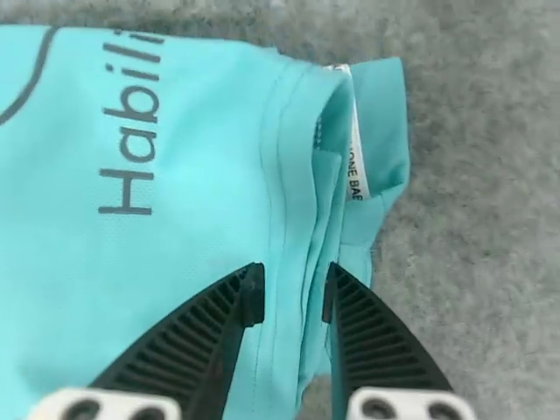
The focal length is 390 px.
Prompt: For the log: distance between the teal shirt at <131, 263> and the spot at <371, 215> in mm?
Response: Just about 86 millimeters.

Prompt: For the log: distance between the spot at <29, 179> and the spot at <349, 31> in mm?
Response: Just about 126 millimeters.

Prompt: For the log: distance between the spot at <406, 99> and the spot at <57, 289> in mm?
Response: Just about 147 millimeters.

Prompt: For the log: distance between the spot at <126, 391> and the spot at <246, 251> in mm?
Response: Just about 64 millimeters.

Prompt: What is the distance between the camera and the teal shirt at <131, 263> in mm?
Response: The camera is 134 millimeters from the teal shirt at <131, 263>.

